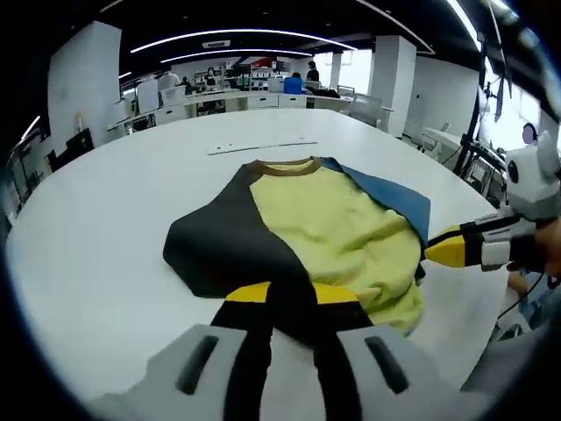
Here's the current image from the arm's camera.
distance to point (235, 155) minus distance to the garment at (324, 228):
0.18 meters
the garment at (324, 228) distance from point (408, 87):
4.93 meters
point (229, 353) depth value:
0.05 meters
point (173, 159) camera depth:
0.39 meters
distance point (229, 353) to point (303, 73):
7.18 meters
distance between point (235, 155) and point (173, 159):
0.17 meters
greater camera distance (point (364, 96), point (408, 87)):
Point (408, 87)
